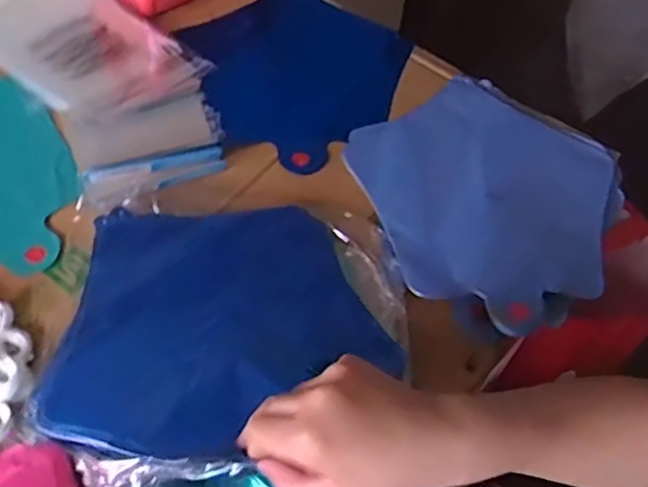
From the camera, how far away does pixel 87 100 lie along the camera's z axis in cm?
58.6

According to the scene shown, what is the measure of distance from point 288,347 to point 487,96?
35.4cm

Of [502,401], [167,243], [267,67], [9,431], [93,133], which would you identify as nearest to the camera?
[502,401]

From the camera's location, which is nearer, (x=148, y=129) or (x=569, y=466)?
(x=569, y=466)

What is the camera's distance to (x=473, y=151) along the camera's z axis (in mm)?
614

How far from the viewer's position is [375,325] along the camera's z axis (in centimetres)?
49.3

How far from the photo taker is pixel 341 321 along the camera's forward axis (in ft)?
1.593

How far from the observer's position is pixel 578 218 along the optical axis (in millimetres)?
593

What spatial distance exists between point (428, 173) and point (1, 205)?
364mm

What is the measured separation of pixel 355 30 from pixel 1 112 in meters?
0.379

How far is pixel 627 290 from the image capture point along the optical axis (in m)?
0.806

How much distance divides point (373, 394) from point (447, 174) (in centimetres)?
29.3

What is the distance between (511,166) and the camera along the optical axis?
2.011 feet

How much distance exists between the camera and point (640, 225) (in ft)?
2.813

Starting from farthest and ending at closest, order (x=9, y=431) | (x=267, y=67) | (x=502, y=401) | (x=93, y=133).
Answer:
(x=267, y=67), (x=93, y=133), (x=9, y=431), (x=502, y=401)

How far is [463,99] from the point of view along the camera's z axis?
2.125 ft

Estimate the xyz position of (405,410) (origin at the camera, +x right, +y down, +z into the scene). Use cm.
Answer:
(4.4, 9.0, 35.5)

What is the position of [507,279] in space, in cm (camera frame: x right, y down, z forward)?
(14.9, 3.0, 53.6)

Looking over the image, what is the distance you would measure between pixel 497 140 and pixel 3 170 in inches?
17.56

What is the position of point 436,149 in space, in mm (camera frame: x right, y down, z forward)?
(104, -87, 607)

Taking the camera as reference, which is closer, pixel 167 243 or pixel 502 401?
pixel 502 401

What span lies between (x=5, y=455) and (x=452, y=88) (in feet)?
1.639

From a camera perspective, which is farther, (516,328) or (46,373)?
(516,328)
